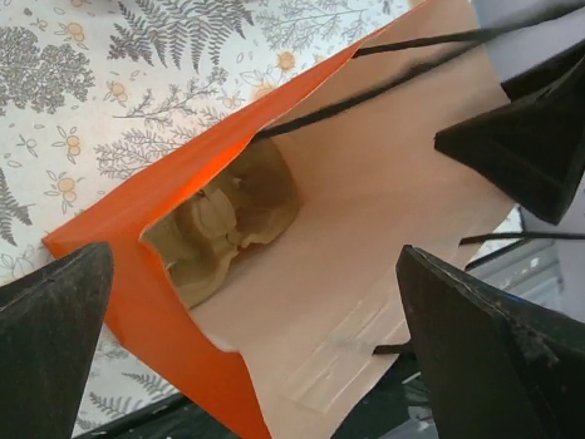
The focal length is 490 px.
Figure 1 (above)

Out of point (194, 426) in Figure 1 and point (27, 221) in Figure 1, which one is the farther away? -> point (194, 426) in Figure 1
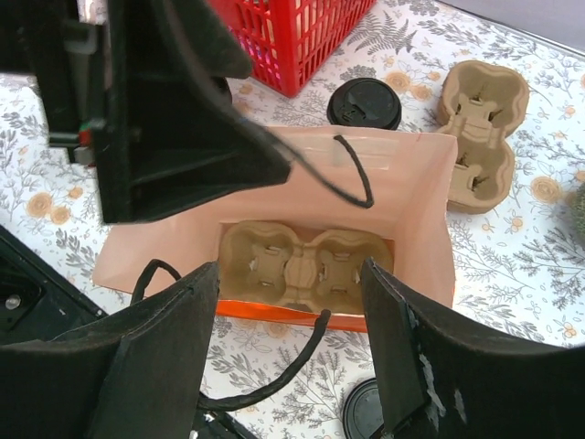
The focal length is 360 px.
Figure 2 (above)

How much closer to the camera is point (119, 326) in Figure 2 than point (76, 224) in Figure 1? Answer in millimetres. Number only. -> 269
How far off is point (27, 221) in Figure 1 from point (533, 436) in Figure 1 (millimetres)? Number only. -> 379
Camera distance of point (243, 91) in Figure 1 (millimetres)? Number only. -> 481
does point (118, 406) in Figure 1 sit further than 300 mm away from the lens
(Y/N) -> Y
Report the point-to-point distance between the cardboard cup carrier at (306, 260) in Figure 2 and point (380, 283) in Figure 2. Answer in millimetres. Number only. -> 296
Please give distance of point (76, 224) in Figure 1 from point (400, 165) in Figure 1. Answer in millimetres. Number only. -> 239
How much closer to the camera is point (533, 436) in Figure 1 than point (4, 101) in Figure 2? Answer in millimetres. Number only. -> 521
